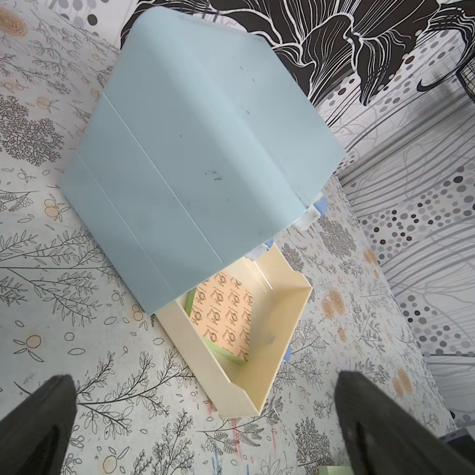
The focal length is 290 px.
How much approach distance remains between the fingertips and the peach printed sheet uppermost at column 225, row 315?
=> Around 0.157m.
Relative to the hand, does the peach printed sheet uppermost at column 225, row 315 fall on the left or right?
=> Right.
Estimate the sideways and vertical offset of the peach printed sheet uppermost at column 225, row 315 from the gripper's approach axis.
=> 0.025m right / 0.121m down.
